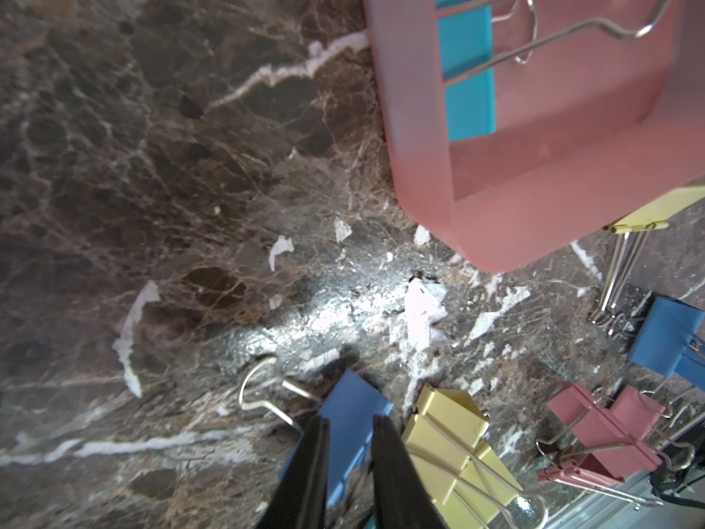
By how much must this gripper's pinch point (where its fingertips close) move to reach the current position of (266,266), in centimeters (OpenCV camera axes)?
(-3.2, -5.0, 1.4)

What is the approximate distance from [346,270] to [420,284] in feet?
0.13

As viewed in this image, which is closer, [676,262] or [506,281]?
[506,281]

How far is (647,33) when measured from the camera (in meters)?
0.14

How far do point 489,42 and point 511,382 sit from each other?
18.2cm

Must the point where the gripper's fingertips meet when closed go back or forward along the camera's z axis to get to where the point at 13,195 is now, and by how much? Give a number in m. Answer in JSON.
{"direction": "back", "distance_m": 0.017}

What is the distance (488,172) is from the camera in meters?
0.13

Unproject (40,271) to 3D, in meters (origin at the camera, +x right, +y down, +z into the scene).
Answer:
(-0.091, 0.002, 0.085)

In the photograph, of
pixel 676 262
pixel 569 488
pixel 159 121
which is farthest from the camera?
pixel 569 488

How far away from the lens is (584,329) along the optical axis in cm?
20.6

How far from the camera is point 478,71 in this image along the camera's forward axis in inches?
3.35

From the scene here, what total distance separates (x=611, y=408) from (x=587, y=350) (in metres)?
0.09

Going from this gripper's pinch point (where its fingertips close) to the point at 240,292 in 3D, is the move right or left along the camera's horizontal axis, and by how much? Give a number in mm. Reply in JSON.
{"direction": "left", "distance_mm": 41}

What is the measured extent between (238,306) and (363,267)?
0.05 m

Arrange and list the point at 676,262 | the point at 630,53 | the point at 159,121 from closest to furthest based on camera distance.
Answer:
the point at 159,121, the point at 630,53, the point at 676,262

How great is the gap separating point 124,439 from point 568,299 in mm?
238

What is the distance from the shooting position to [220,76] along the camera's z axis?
8.6 centimetres

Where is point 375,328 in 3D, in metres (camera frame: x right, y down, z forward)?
(0.010, 0.027, 0.137)

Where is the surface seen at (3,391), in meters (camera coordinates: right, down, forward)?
(-0.109, 0.037, 0.091)

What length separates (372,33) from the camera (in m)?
0.09

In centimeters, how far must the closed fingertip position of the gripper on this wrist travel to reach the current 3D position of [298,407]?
4.8

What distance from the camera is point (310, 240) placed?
0.11 meters

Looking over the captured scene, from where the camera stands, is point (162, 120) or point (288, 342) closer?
point (162, 120)

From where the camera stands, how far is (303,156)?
10.2cm

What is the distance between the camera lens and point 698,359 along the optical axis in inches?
8.36

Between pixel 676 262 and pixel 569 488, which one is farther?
pixel 569 488

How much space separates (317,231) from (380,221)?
2.6cm
